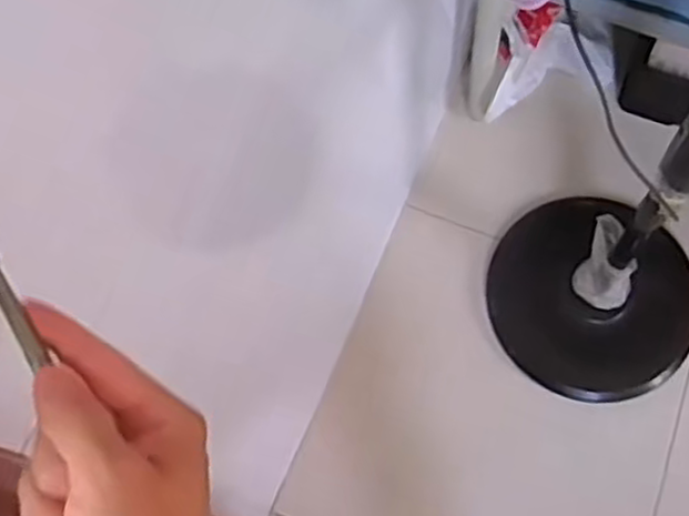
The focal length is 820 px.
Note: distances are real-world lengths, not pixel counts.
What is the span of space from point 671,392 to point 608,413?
0.121 metres

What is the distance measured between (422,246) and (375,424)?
0.339 metres

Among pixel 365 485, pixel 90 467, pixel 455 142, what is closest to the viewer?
pixel 90 467

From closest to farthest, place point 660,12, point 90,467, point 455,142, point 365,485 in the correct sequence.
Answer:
point 90,467 → point 660,12 → point 365,485 → point 455,142

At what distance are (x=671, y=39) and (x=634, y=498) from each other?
0.818m

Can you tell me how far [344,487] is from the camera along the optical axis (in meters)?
1.460

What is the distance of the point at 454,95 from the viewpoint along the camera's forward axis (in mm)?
1604

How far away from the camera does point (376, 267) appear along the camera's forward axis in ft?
5.078

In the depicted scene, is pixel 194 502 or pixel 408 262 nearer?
pixel 194 502

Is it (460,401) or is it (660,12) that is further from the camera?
(460,401)

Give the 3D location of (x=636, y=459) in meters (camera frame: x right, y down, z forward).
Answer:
(0.515, 0.356, 1.405)

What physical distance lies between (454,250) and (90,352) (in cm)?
123.6

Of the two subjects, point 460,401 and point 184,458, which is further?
point 460,401

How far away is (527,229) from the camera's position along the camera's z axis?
1.516 meters

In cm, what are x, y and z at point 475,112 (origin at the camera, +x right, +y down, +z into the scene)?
(25.9, -28.5, 157.9)

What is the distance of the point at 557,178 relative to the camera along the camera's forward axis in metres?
1.535

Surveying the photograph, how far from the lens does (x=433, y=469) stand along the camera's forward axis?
1.500 meters

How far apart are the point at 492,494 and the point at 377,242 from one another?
0.509 m

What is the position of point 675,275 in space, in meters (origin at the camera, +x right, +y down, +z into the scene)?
(0.586, 0.032, 1.394)

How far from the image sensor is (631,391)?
1443 millimetres

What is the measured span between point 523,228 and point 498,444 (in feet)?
1.327

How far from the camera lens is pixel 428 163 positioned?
164.9 cm

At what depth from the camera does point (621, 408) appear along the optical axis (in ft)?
4.746
